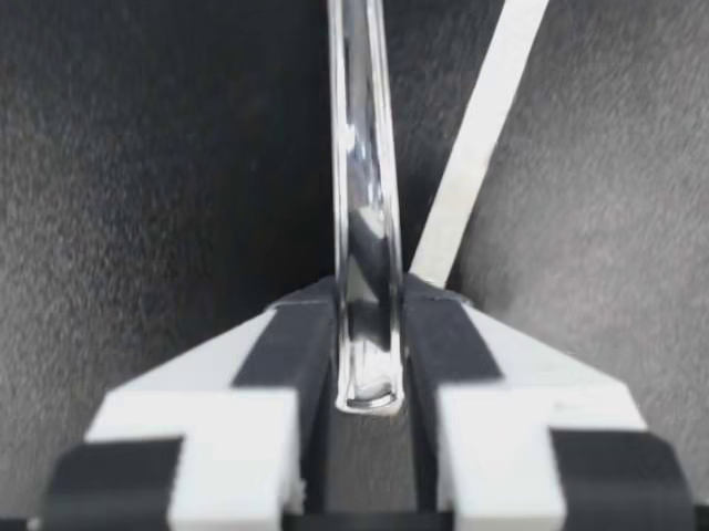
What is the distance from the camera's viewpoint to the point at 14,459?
16.0cm

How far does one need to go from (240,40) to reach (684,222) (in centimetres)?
10.6

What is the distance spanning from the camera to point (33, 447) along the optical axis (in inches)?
6.30

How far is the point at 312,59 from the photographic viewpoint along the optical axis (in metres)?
0.14

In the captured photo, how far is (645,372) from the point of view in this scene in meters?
0.17

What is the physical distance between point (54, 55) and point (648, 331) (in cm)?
14.4

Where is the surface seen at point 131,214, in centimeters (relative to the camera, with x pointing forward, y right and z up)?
(14.6, -5.1, 1.0)

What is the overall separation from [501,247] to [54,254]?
9.6 cm

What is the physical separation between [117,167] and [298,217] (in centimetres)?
3.8

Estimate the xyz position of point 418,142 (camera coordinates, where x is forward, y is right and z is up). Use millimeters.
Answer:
(150, 9, 25)

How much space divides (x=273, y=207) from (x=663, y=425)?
113 millimetres

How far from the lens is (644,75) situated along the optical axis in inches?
5.97

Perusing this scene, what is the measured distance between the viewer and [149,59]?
13.7 cm

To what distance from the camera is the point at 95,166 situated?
0.467ft

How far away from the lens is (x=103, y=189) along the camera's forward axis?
14.4 cm

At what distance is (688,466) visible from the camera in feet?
0.60

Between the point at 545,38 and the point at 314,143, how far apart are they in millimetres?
53

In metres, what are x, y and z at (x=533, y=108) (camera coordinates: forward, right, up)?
(0.151, 0.034, 0.033)
